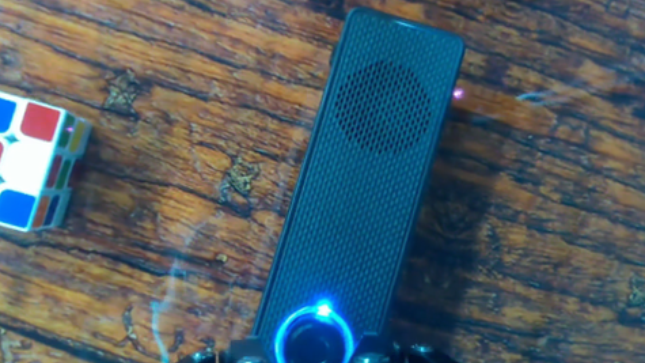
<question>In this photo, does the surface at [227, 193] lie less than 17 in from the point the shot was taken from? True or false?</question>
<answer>true</answer>
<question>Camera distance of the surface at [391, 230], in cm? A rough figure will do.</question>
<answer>28 cm</answer>
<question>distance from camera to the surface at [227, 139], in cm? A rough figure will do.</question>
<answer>34 cm</answer>
